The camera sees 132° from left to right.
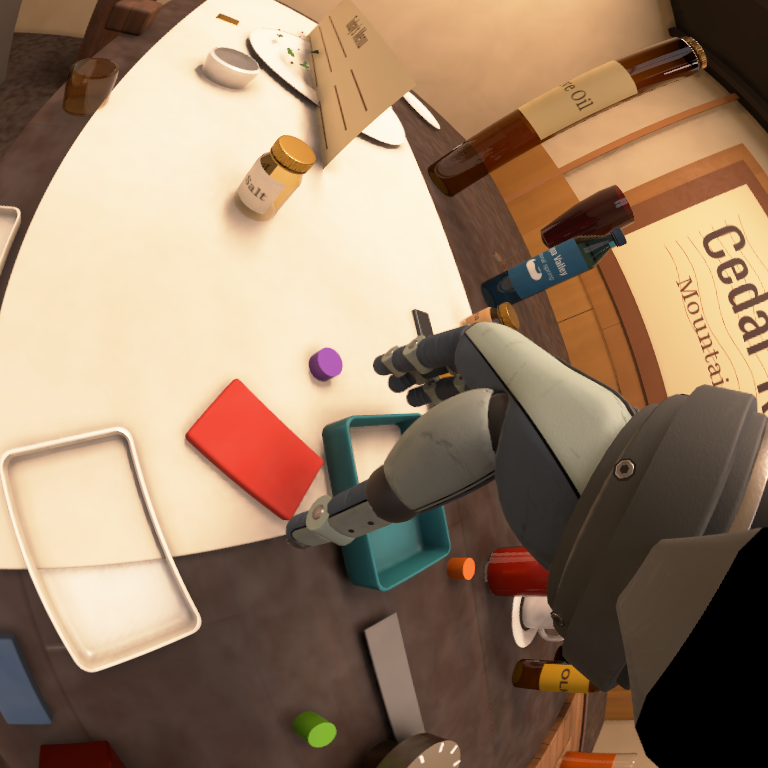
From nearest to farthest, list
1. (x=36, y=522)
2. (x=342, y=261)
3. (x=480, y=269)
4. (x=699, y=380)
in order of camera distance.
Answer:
(x=36, y=522), (x=342, y=261), (x=480, y=269), (x=699, y=380)

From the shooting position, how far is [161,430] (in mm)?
175

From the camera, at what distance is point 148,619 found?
0.422 ft

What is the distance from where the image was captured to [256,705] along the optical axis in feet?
0.480

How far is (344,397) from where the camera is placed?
0.966ft

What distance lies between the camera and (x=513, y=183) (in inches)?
83.39

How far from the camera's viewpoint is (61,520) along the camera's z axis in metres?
0.111

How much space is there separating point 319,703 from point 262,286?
1.163ft

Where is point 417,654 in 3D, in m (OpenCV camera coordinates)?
(0.034, 0.276, 0.261)

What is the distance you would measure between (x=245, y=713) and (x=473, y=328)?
0.285m

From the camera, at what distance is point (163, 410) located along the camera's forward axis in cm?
17.9

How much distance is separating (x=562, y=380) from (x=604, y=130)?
294.9 centimetres

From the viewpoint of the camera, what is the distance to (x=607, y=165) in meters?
1.650

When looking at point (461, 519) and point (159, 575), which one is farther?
point (461, 519)

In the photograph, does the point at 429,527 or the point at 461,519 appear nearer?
the point at 429,527

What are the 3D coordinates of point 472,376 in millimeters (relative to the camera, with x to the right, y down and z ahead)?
(27, -2, 99)

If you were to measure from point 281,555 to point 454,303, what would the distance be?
442 millimetres

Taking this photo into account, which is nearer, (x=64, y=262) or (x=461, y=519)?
(x=64, y=262)

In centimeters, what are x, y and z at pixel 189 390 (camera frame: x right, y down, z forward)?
(-12.9, 0.4, 19.6)

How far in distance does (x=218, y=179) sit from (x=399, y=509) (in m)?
0.330

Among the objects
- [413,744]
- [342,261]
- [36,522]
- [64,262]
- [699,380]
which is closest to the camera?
[36,522]

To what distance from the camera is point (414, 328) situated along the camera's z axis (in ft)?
1.347

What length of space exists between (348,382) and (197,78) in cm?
45.5
